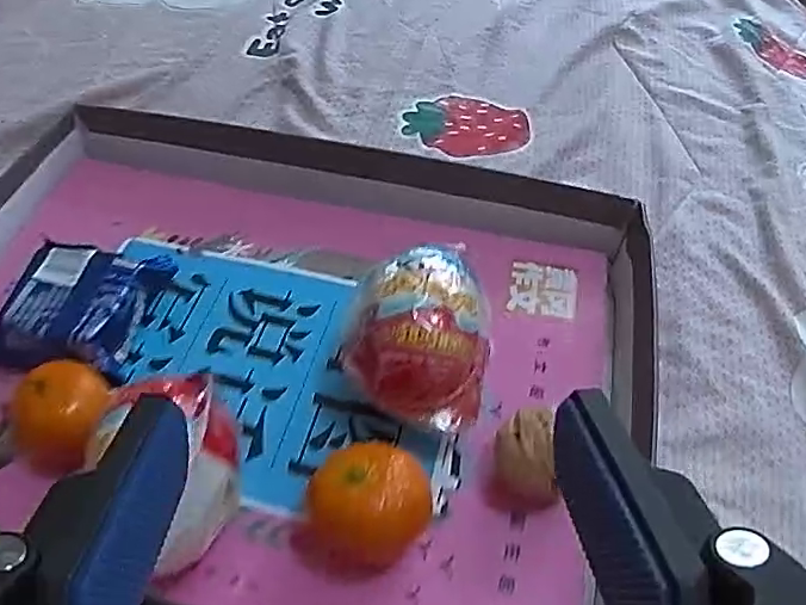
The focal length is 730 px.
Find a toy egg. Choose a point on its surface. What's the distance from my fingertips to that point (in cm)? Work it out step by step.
Where the fingertips would meet: pixel (381, 418), depth: about 12.9 cm
Toy egg: pixel (419, 315), depth: about 24.9 cm
Ahead = object depth - fingertip depth = 24.9 - 12.9 = 12.0 cm
Right of the fingertips: about 1.4 cm
Down from the fingertips: about -0.3 cm
Straight-line distance = sqrt(ahead^2 + right^2 + down^2) = sqrt(12.0^2 + 1.4^2 + (-0.3)^2) = 12.1 cm
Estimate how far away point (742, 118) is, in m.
0.423
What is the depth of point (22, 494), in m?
0.234
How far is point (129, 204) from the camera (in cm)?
35.5
